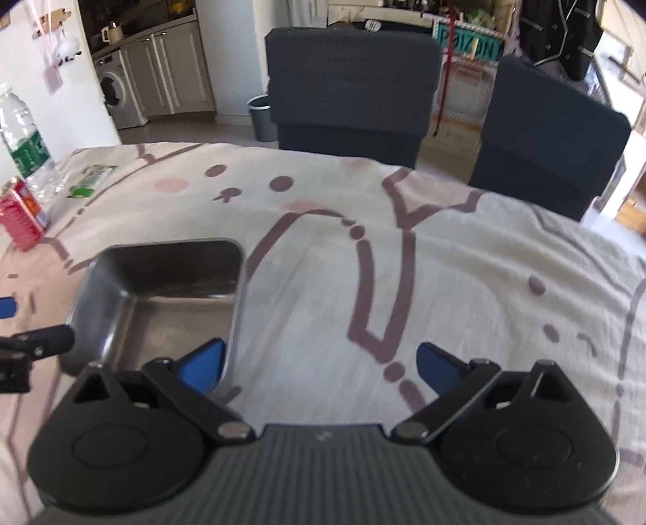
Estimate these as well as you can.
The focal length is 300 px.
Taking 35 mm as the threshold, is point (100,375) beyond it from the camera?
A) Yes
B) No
A
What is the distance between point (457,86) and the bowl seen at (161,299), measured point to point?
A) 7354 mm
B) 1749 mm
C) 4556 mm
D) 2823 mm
B
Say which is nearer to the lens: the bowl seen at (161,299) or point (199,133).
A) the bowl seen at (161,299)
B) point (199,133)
A
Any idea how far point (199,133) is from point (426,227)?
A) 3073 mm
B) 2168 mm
B
